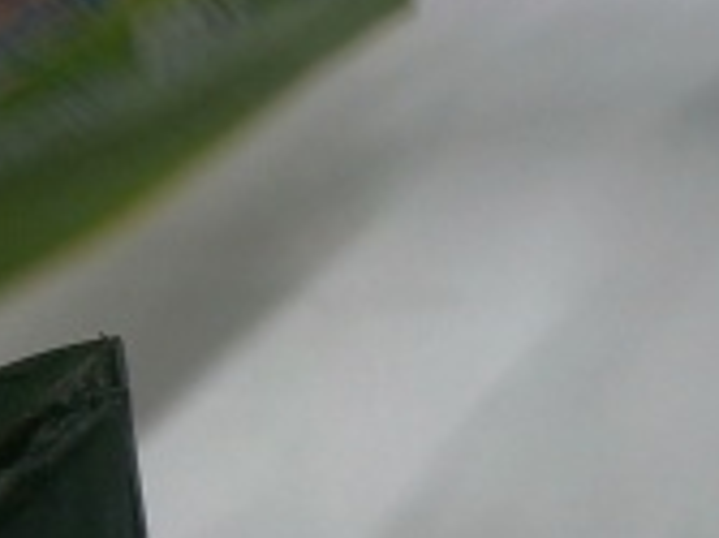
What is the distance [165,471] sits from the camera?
0.678 ft

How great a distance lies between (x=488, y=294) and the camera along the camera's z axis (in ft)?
0.815

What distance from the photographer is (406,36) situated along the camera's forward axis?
35.8cm

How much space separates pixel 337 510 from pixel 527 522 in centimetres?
4.1

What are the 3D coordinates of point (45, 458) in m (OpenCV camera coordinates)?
(-0.024, 0.015, 0.076)

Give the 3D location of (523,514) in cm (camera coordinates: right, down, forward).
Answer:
(3.5, 5.3, 19.6)

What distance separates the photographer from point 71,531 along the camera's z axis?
7.9 cm

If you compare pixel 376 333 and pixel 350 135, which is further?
pixel 350 135

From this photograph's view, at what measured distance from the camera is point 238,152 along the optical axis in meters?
0.299

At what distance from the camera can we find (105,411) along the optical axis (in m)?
0.084

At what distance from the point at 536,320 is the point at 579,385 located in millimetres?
24

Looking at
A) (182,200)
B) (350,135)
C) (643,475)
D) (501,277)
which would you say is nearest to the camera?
(643,475)

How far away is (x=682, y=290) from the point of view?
250 mm

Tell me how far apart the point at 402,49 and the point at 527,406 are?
17.5cm

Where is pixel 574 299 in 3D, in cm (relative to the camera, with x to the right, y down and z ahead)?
(5.9, 0.8, 24.7)

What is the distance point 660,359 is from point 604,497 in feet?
0.158

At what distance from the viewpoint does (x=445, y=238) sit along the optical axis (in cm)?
26.6

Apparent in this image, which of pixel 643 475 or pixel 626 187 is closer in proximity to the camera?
pixel 643 475

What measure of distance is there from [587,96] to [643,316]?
4.45 inches

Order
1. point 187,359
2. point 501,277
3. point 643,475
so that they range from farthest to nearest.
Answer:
point 501,277 > point 187,359 > point 643,475

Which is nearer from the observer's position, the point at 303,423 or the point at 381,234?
the point at 303,423

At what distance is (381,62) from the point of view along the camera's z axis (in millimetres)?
343

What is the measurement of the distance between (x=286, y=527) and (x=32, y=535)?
12.6 cm
